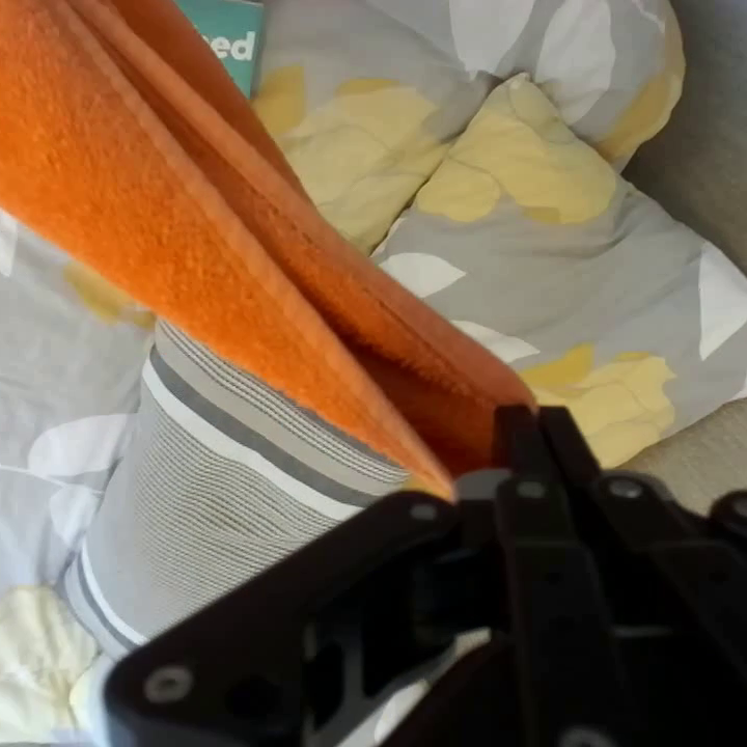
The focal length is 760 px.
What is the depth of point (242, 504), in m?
0.778
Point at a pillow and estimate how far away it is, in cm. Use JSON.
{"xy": [536, 250], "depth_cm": 74.9}
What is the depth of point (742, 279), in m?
0.775
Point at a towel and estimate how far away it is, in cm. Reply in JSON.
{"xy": [66, 100], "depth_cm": 17.2}
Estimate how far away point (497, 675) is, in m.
0.088
